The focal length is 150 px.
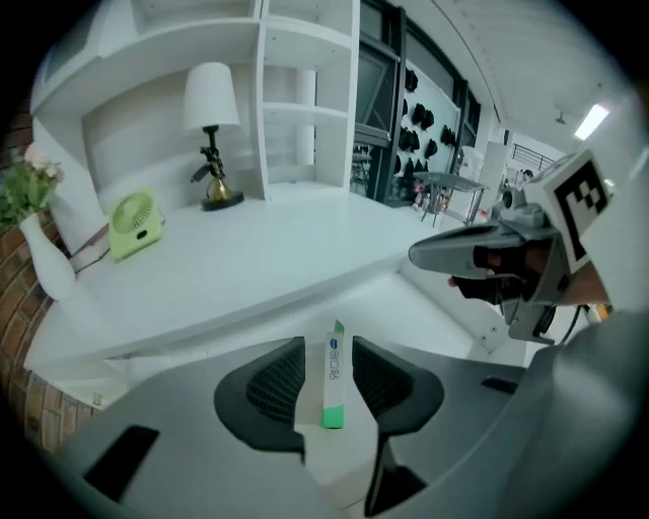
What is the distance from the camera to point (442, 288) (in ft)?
0.918

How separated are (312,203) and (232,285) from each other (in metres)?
0.311

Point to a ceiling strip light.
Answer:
[590, 121]

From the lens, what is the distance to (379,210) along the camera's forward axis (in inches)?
14.84

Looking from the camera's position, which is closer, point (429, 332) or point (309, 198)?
point (429, 332)

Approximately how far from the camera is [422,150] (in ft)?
4.696

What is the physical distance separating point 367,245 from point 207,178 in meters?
0.646

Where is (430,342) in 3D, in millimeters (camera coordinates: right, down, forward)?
(191, 148, 230)

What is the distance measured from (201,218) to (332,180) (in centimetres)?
45.5

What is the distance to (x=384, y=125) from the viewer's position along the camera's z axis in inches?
41.94

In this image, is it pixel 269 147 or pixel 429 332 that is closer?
pixel 429 332

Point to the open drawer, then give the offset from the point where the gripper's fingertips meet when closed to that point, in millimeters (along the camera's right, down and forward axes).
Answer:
[411,309], offset (169, 47, 178)

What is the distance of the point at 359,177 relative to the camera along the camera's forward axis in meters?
1.401

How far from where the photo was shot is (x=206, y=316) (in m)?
0.125

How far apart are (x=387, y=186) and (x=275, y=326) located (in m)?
1.574

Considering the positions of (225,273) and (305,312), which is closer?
(225,273)

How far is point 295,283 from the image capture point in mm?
168

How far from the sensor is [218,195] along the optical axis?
1.215 ft

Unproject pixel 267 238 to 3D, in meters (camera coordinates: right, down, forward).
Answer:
(-0.096, -0.037, 0.243)
